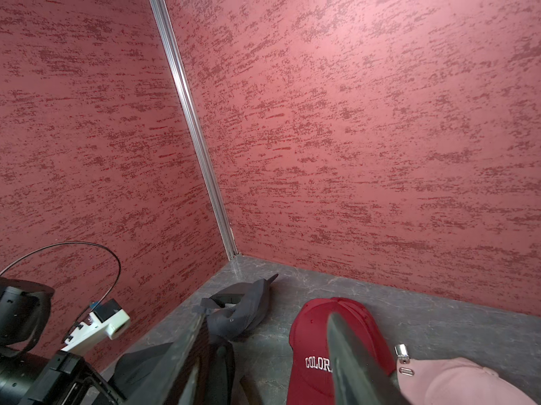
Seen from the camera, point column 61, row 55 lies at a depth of 55.4 cm.
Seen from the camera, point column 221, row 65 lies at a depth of 67.9 cm.
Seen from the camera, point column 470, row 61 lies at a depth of 38.0 cm.
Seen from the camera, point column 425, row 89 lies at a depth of 42.7 cm.
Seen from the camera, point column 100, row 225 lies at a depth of 63.2 cm.
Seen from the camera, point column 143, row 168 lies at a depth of 71.7 cm.
